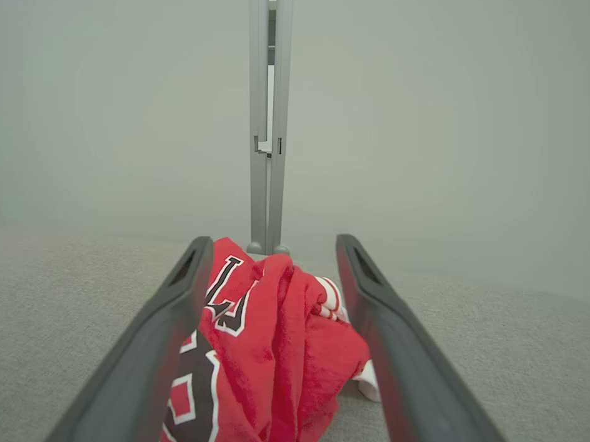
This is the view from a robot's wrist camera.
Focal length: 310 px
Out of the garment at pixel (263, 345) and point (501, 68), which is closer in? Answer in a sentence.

When the garment at pixel (263, 345) and point (501, 68) are compared by distance to the camera, the closer is the garment at pixel (263, 345).

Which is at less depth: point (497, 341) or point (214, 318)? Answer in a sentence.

The nearer to the camera, of point (497, 341) and point (214, 318), is point (214, 318).

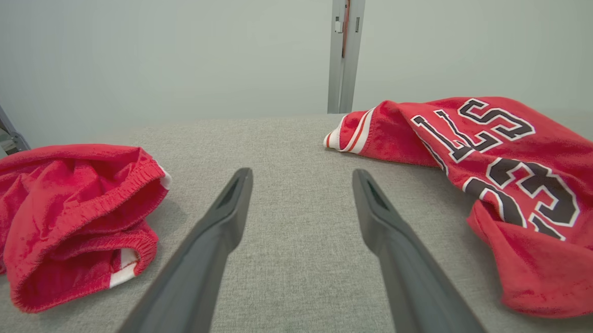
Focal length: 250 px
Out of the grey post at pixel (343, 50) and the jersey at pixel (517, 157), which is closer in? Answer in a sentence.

When the grey post at pixel (343, 50) and the jersey at pixel (517, 157) are compared by distance to the camera, the closer is the jersey.

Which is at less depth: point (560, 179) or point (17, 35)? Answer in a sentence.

The nearer to the camera, of point (560, 179) and point (17, 35), is point (560, 179).

